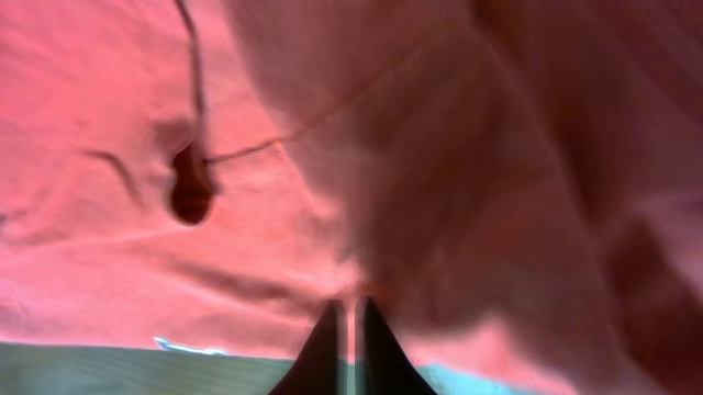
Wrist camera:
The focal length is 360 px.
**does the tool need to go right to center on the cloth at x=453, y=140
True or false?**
true

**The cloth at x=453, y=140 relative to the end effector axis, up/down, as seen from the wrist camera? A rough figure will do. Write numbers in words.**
up five centimetres

